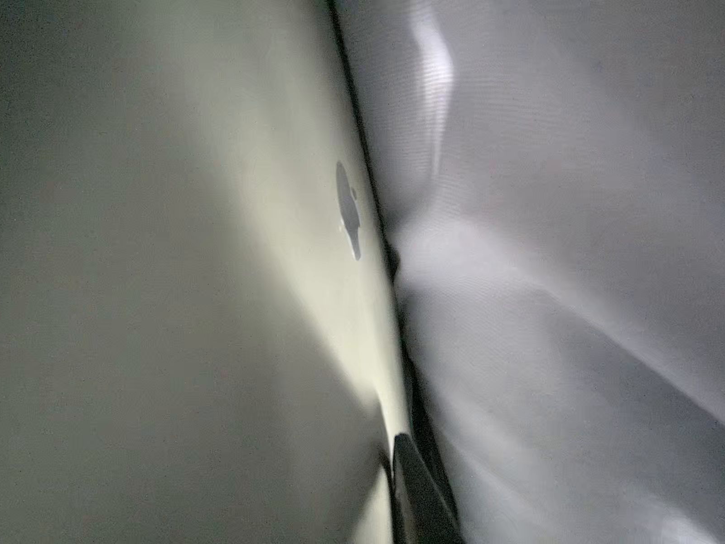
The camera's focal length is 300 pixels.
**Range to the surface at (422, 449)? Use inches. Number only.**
7.6

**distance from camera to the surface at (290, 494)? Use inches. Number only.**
2.4

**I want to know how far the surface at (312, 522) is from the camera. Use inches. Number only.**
2.6

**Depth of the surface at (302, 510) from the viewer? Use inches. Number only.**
2.6

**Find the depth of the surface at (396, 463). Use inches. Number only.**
3.1

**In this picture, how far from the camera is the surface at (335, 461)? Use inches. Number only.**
3.1

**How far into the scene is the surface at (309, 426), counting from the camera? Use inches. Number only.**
2.8

